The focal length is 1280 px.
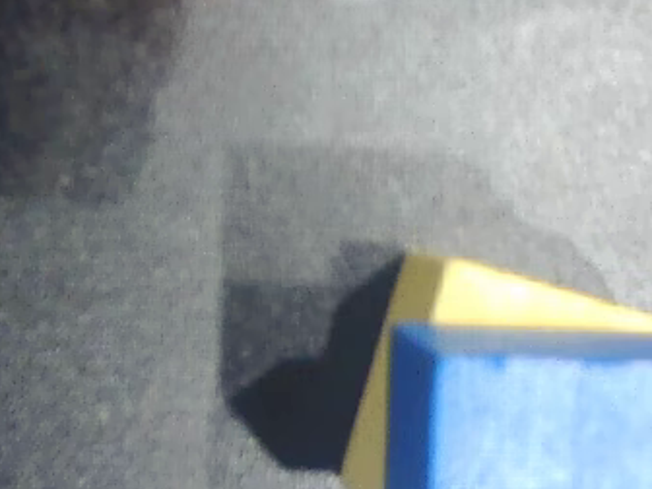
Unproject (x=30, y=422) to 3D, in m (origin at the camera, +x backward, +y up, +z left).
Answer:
(-0.118, -0.017, 0.027)

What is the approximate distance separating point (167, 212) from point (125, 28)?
18 mm

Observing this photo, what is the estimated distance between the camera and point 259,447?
0.123 meters

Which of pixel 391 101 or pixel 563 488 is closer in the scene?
pixel 563 488

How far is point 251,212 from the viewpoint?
122 mm

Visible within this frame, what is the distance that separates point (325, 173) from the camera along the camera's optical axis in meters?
0.123

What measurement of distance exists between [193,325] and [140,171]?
0.60 inches

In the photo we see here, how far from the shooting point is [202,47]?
12.2cm

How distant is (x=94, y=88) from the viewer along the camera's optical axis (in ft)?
0.393

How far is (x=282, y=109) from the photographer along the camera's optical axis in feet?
0.402

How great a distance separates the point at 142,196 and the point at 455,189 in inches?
1.19

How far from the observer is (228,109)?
122 millimetres

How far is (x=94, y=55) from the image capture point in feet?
0.393

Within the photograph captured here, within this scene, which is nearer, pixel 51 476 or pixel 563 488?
pixel 563 488

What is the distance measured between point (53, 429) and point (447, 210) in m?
0.043

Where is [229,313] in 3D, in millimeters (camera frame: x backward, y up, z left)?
(-122, -7, 9)

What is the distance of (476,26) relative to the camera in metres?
0.124

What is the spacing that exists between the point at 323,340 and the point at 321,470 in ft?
0.041

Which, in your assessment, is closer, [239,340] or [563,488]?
[563,488]

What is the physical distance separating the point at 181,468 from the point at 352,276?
0.96 inches

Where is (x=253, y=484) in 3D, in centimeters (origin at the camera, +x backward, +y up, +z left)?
(-12.2, -2.3, 0.7)
